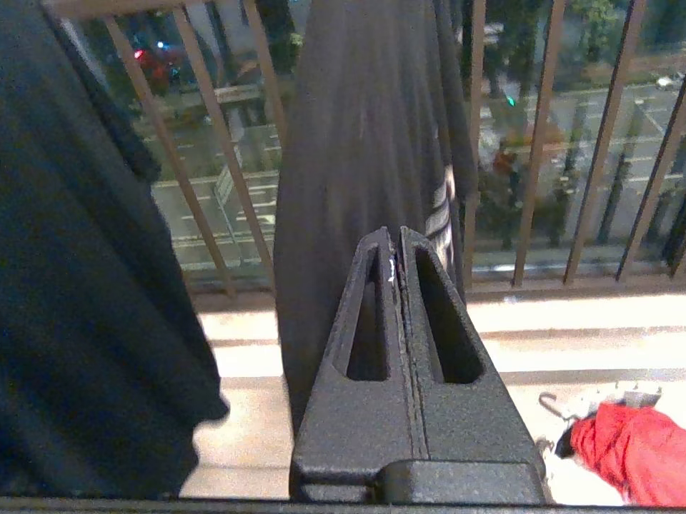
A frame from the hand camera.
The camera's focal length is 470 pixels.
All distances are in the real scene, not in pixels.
<question>How far is the spot at pixel <250, 150> located from the spot at pixel <629, 275>?</question>
<answer>95.3 cm.</answer>
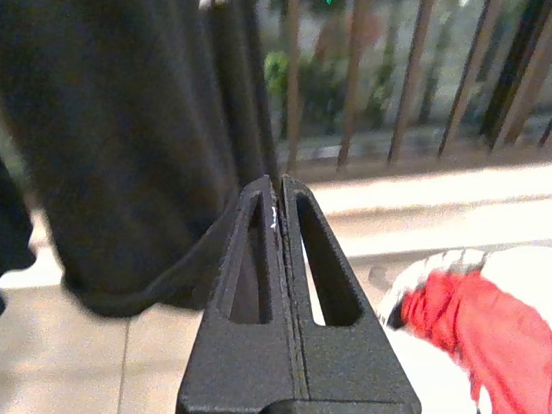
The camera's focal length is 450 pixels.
<question>How far is the spot at pixel <489, 153> located from the spot at pixel <56, 373>?</question>
<answer>122.4 cm.</answer>
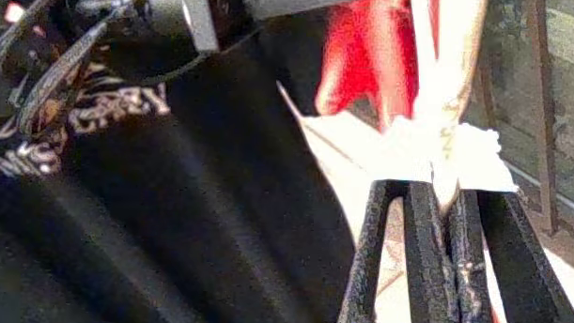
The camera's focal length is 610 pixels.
<question>How far is the spot at pixel <89, 321> located from the spot at pixel <496, 71>?</question>
<answer>70.0 cm.</answer>
